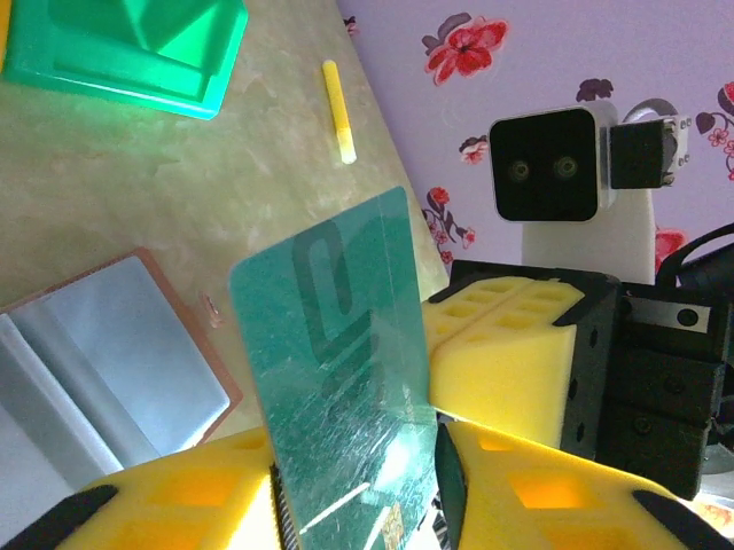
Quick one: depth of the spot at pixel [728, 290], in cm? 19.1
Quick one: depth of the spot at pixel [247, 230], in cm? 32.6
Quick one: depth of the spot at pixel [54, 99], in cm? 23.3
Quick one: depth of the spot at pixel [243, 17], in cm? 26.9
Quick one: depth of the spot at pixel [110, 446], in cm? 19.1
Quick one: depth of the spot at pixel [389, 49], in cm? 66.3
